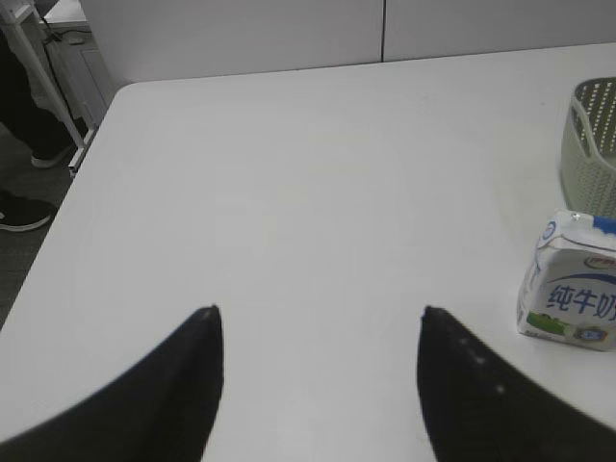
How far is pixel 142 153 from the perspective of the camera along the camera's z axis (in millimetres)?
561

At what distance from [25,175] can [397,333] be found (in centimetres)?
168.7

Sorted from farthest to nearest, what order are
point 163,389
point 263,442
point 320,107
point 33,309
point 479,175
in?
1. point 320,107
2. point 479,175
3. point 33,309
4. point 263,442
5. point 163,389

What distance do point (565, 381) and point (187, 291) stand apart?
11.98 inches

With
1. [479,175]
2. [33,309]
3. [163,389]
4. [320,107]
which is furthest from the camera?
[320,107]

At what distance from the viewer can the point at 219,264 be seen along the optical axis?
0.435m

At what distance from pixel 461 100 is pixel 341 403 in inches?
16.16

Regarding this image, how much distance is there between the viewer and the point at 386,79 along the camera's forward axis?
64.0 centimetres

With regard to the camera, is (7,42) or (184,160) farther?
(7,42)

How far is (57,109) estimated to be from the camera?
1.401m

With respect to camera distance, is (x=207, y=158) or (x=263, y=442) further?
(x=207, y=158)

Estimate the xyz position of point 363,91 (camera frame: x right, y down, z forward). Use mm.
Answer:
(73, -162, 623)

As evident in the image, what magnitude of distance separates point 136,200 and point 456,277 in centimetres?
33.1

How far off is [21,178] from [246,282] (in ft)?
5.136

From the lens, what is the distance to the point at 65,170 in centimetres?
166.0

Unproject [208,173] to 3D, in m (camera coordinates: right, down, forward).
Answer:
(-0.111, -0.046, 0.527)

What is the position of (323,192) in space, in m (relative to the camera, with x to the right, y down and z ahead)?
(0.016, -0.024, 0.492)

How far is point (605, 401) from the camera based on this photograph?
33.3 centimetres

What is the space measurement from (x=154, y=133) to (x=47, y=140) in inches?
49.22

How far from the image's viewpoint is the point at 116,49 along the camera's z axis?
0.653 m

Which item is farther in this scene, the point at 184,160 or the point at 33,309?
the point at 184,160

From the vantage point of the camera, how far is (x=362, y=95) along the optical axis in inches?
24.23

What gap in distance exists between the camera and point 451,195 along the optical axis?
47.6cm
